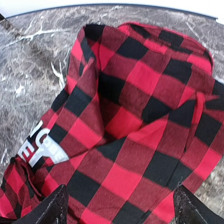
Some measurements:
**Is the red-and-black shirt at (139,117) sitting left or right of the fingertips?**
right

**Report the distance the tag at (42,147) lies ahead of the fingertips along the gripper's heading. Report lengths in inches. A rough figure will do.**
5 in

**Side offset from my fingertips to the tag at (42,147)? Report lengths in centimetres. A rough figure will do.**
left 12 cm

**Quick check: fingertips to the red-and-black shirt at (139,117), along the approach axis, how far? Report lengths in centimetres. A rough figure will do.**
13 cm

